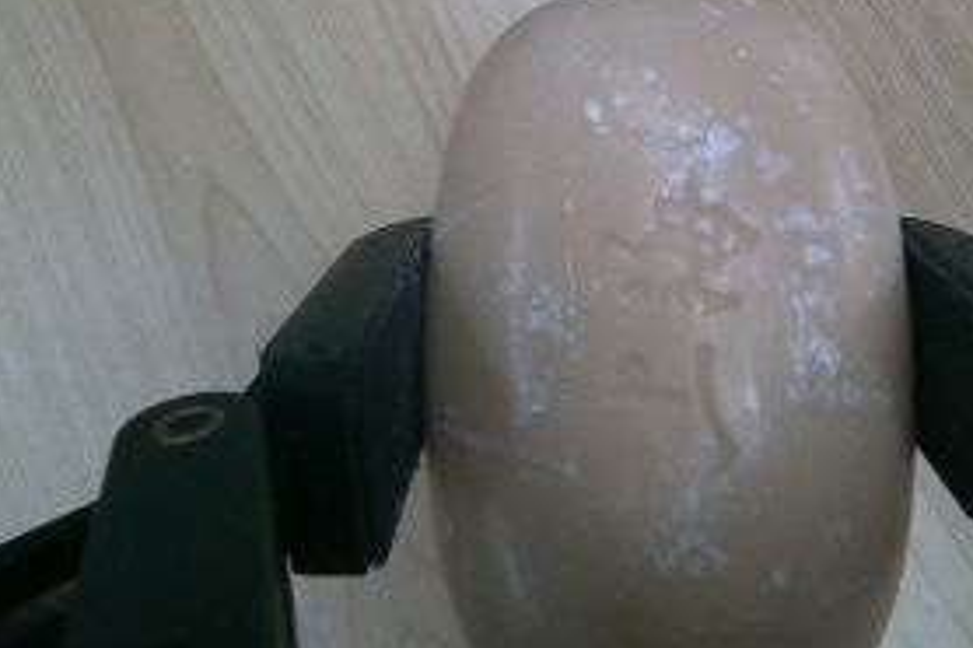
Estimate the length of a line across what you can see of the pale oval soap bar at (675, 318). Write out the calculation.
Real size ≈ 4.9 cm
Endpoints: (428, 318), (908, 318)
Apparent size = 908 - 428 = 480 px
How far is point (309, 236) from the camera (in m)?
0.158
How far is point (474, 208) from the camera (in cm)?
7.5
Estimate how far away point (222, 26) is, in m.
0.167
